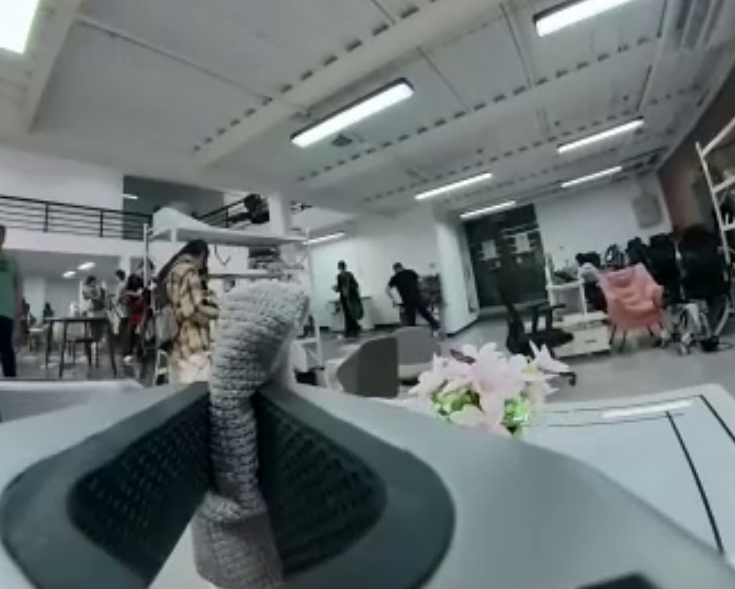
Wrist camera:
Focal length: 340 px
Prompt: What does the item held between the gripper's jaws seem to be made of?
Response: Knitted or woven grey fabric

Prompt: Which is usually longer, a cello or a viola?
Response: A cello

Prompt: depth from camera for point (393, 44)
Use m. Number only.
Response: 2.2

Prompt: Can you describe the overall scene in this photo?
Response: A gripper is holding a grey textured item in a large indoor space with white walls and long ceiling lights. Pale flowers are beside it on the work surface. Several people, shelves, tables and chairs are in the background.

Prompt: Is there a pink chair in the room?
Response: Yes, on the right side.

